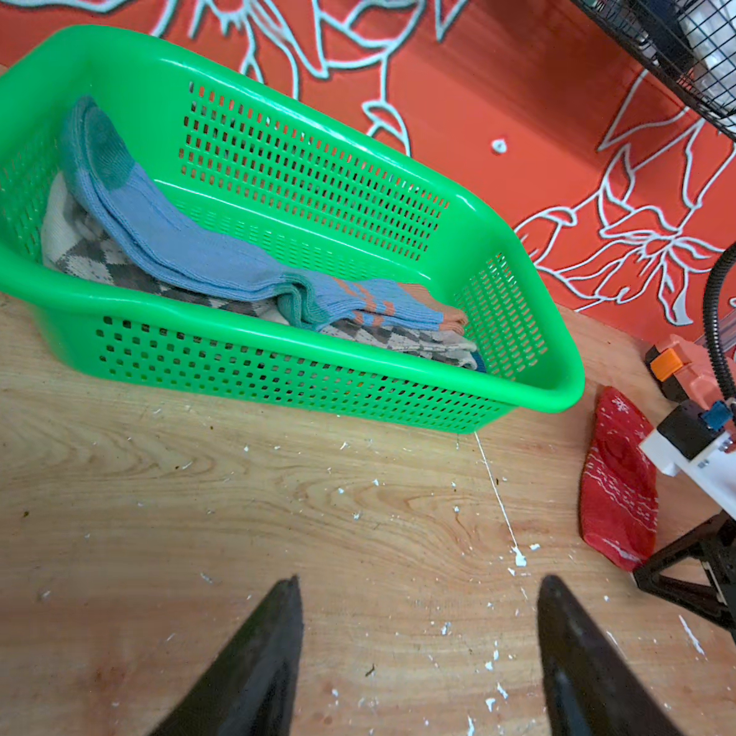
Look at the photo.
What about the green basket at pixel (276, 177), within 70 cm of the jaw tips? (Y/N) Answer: Y
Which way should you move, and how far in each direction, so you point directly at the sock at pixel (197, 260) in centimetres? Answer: 13.1 cm to the left, 2.5 cm up
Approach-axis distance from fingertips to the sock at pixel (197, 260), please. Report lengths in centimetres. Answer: 19.0 cm
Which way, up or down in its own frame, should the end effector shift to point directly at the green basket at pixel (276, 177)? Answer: up
